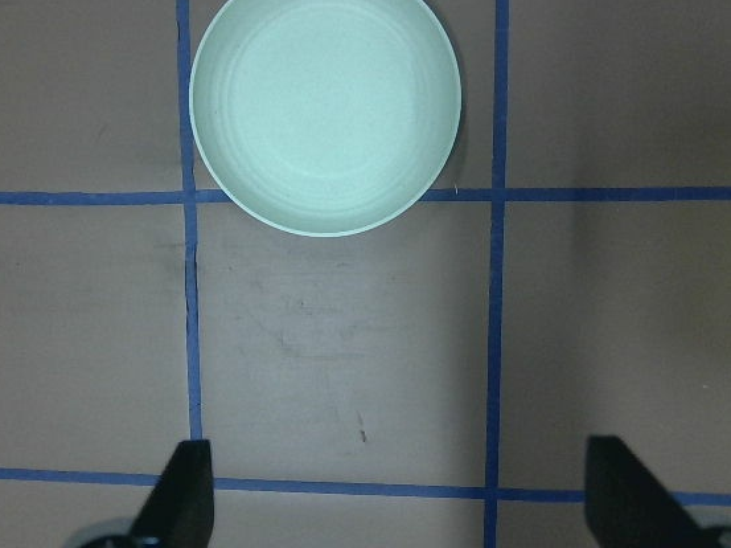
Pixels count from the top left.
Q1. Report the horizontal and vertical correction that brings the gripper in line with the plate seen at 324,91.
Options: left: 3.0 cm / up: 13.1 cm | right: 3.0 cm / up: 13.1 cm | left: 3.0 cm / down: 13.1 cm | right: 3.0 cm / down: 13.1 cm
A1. left: 3.0 cm / up: 13.1 cm

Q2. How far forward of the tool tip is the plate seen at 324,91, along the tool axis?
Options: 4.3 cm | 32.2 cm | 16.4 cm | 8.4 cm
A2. 32.2 cm

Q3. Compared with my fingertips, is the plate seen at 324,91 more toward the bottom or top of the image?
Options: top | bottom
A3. top

